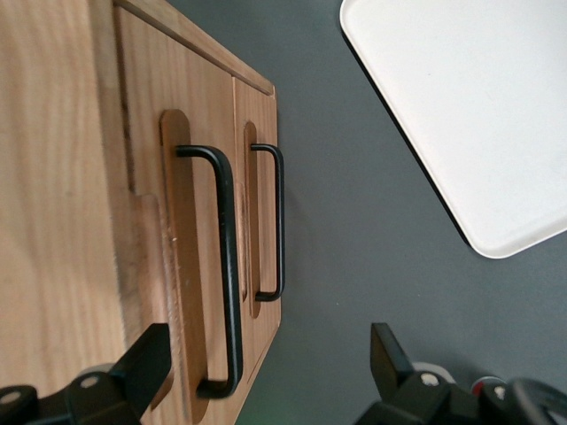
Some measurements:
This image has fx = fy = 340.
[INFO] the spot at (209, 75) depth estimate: 25.8 cm
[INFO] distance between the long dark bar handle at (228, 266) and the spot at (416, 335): 38.0 cm
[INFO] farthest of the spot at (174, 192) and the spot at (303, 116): the spot at (303, 116)
